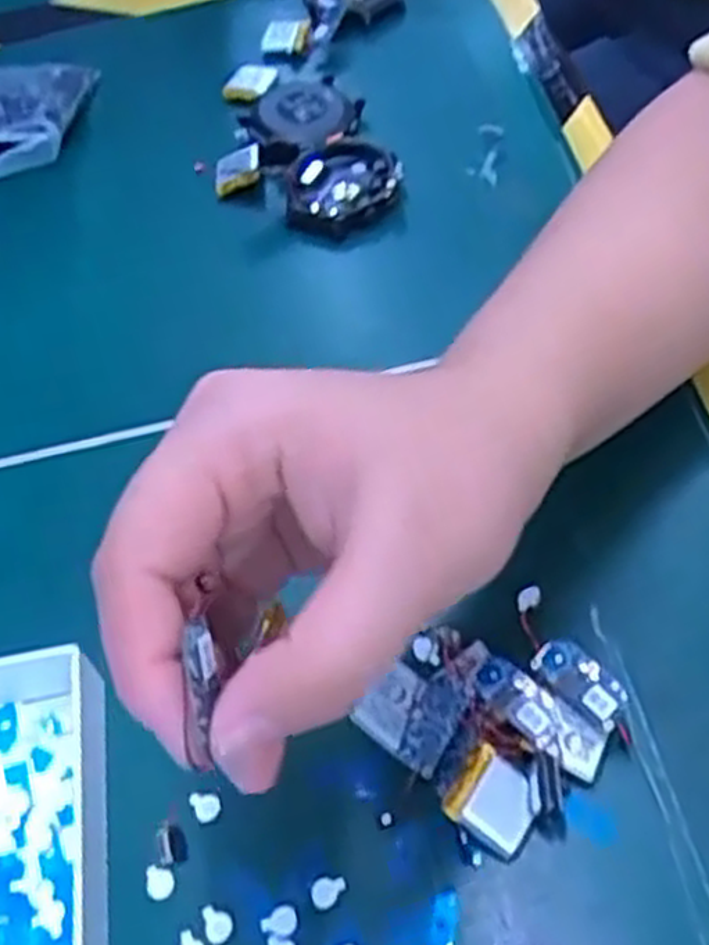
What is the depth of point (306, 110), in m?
0.463
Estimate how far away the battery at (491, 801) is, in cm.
27.1
